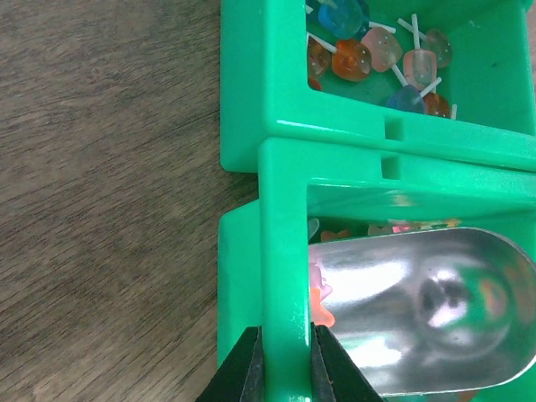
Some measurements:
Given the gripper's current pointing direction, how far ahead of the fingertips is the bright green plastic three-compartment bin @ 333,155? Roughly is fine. 1cm
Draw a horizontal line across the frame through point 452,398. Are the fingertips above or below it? above
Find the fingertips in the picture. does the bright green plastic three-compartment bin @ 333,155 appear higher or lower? higher
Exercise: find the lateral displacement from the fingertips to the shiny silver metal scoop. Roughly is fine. 6cm to the right
